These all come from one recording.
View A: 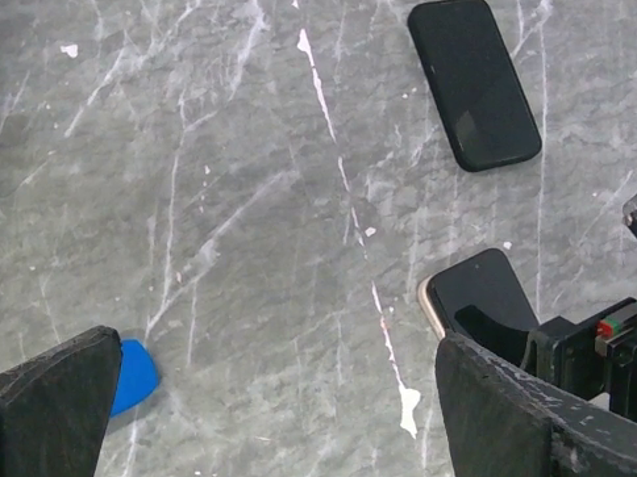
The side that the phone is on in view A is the right.
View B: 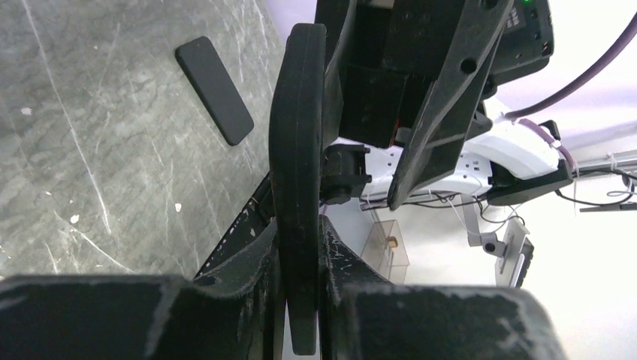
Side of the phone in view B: left.
